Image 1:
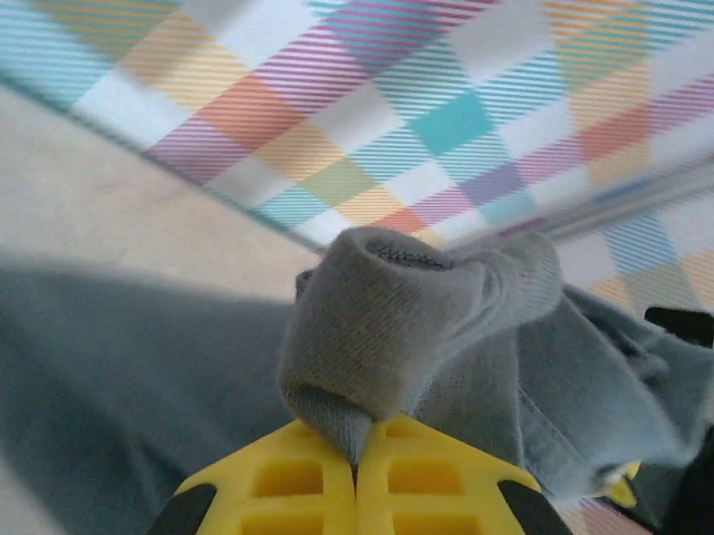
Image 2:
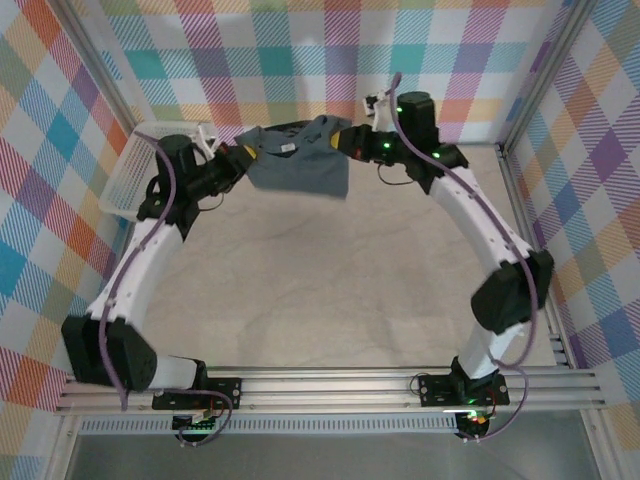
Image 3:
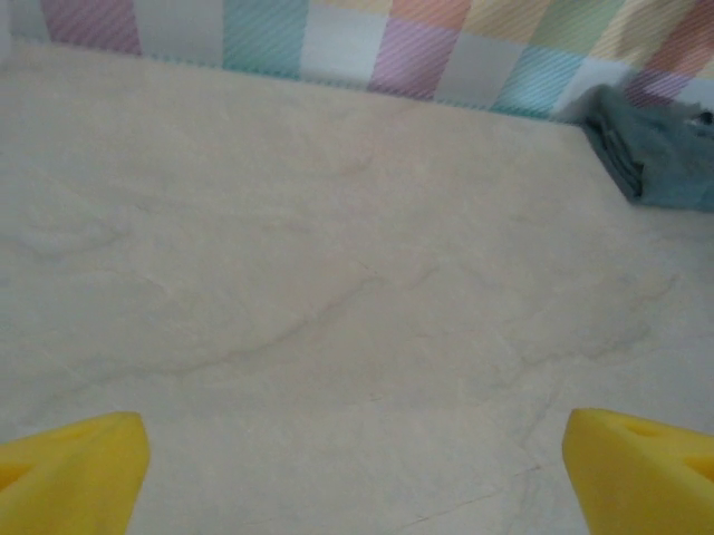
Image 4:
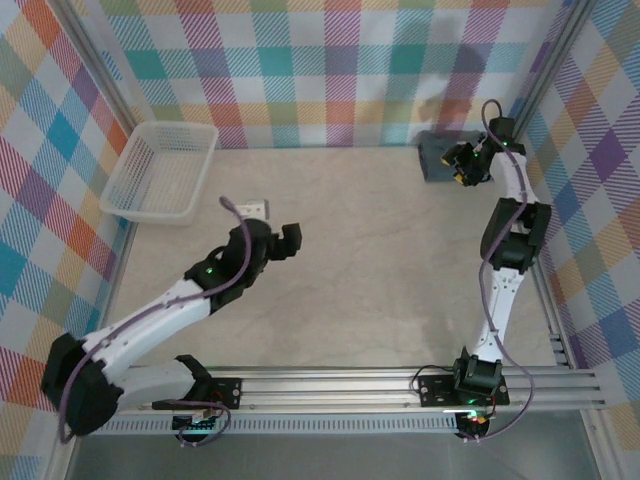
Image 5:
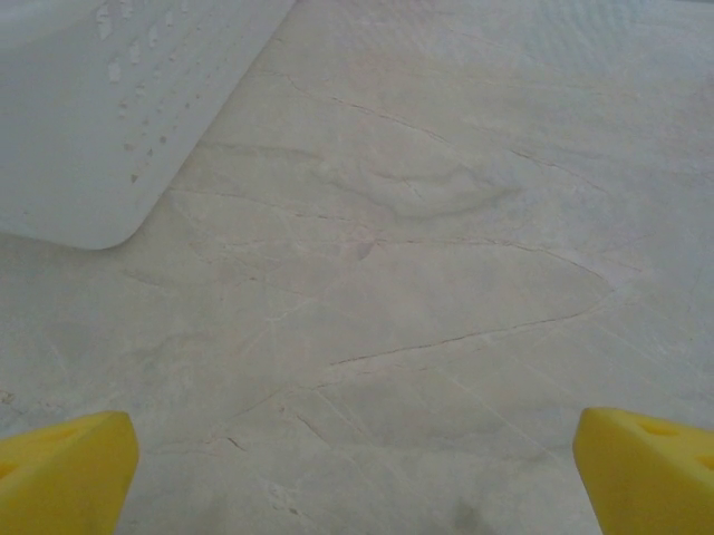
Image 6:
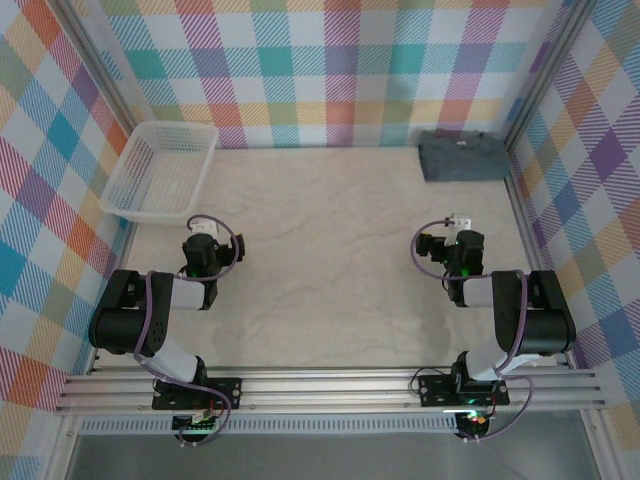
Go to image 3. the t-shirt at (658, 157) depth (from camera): 512 mm
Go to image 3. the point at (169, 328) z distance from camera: 302 mm
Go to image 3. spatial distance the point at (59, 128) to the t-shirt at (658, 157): 632 mm
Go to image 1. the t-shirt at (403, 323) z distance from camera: 75 mm
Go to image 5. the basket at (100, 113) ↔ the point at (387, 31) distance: 232 mm
